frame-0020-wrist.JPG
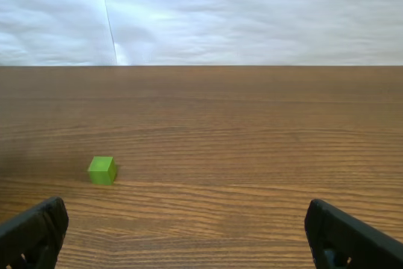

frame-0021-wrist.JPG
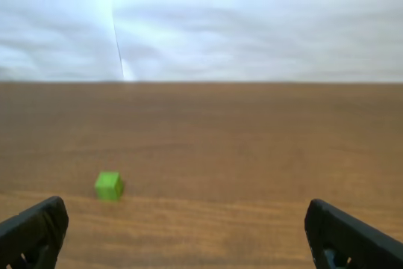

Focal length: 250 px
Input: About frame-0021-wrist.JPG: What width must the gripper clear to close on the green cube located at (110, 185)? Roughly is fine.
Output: Around 0.04 m across.
